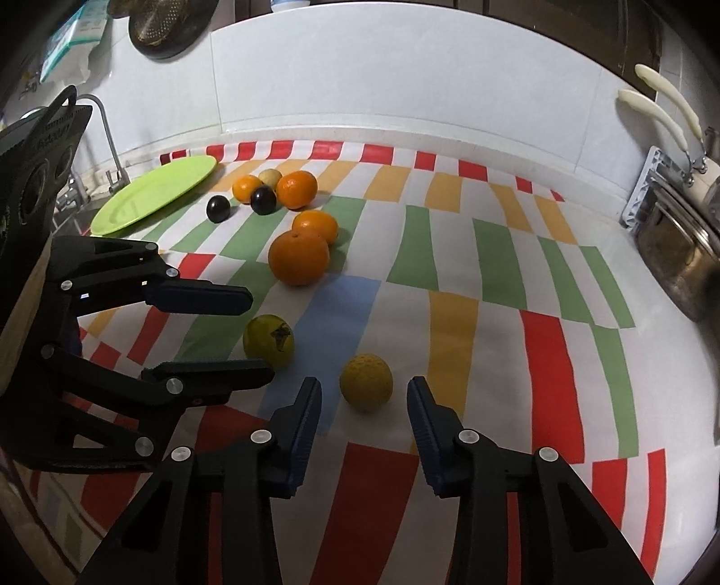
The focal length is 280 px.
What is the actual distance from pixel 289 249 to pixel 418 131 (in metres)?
0.291

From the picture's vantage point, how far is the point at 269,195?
9.25 inches

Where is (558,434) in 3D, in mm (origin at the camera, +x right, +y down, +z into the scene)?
(110, 71, 117)

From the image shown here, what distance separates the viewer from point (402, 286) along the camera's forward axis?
186mm

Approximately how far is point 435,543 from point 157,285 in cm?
17.7

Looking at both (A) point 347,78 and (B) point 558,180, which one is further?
(B) point 558,180

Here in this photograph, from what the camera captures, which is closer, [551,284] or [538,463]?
[538,463]

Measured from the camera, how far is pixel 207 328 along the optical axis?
0.159 m

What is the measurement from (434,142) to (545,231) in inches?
7.61

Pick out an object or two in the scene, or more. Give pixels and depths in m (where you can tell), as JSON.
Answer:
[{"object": "faucet", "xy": [111, 141]}, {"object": "green fruit", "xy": [269, 342], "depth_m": 0.131}, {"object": "bumpy yellow fruit", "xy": [366, 383], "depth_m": 0.120}, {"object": "lime-green plate", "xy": [155, 191], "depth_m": 0.304}]

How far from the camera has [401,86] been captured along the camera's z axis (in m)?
0.281

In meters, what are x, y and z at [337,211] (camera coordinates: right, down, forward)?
(-0.025, -0.092, 0.249)

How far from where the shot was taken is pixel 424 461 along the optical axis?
8.2 cm

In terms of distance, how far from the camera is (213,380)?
0.101 meters

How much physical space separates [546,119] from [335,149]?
0.314m

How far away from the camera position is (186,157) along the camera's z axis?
0.349 metres

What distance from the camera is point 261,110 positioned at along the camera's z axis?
33.1 centimetres

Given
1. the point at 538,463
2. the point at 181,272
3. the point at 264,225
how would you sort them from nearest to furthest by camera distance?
the point at 538,463
the point at 181,272
the point at 264,225
